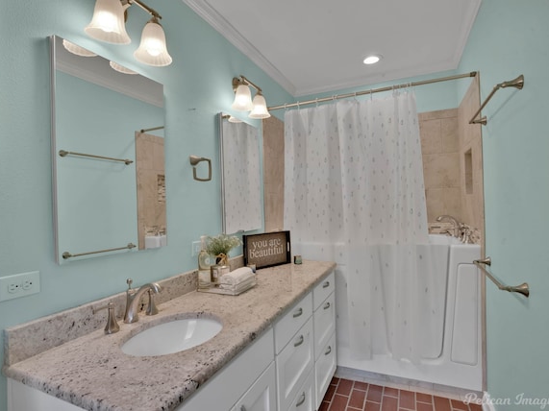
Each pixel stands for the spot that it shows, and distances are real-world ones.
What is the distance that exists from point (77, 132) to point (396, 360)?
7.91 ft

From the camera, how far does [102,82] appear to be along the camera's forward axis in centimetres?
119

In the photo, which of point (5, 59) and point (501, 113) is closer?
point (5, 59)

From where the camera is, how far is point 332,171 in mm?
2386

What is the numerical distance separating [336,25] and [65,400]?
244 cm

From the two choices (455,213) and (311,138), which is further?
(455,213)

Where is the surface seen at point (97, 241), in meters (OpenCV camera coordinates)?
(-0.71, 0.14, 1.16)

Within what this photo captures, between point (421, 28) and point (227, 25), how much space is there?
1407 mm

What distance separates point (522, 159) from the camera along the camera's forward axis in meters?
1.21

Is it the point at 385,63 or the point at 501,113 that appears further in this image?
the point at 385,63

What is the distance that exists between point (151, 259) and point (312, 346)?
1.07 meters

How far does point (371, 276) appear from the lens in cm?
222

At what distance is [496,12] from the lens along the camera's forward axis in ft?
4.99

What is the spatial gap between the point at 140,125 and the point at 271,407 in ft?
4.45

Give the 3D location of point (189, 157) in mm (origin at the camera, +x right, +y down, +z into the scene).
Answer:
(-492, -276, 1705)

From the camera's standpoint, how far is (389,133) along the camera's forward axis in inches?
85.7

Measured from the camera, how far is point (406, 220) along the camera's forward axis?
2.13 m

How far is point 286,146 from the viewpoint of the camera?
2481 mm

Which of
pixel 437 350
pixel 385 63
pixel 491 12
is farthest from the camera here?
pixel 385 63

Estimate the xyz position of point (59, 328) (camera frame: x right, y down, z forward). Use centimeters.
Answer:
(-73, 42, 98)

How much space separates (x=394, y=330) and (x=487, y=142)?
138 cm

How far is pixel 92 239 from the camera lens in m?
1.14

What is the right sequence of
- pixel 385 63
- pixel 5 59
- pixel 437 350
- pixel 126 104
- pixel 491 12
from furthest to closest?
pixel 385 63 > pixel 437 350 > pixel 491 12 > pixel 126 104 > pixel 5 59
